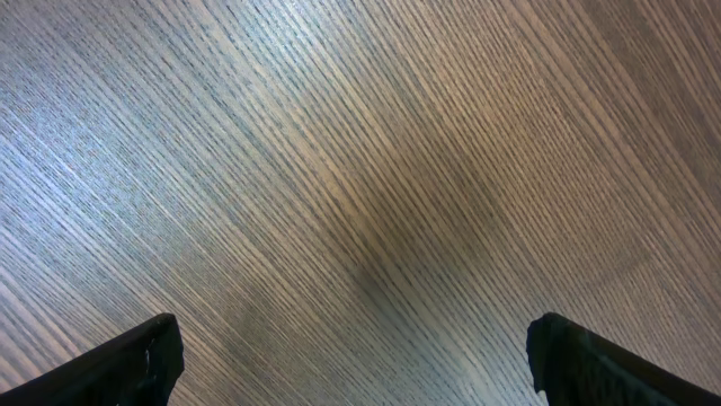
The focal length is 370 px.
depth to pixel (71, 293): 5.9in.
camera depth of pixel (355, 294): 6.1in.
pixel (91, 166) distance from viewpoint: 5.5in.
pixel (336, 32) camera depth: 5.2in.
